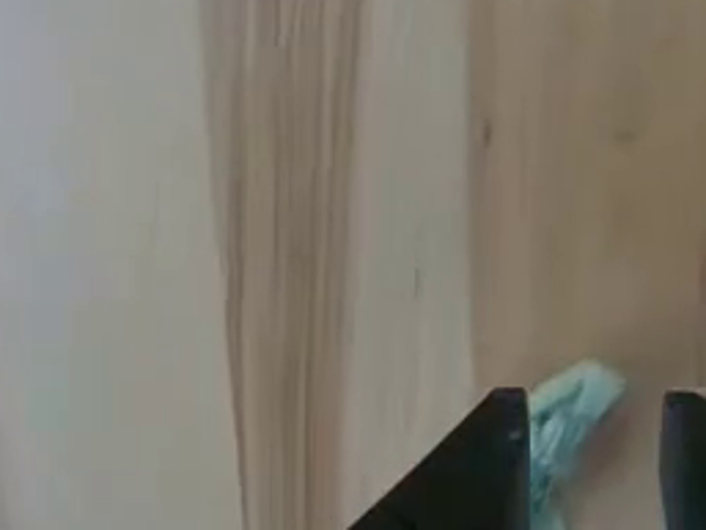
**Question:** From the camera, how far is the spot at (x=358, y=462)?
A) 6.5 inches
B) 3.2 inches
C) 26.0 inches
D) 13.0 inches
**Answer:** A

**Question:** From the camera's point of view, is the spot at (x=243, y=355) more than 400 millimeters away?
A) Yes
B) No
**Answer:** B

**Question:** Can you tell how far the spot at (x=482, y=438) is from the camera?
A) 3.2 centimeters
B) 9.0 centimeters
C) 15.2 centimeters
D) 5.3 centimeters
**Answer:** B

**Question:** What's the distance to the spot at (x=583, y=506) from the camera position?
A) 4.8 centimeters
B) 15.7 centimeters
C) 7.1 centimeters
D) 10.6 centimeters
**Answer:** B

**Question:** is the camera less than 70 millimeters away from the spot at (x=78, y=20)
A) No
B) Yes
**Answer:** A

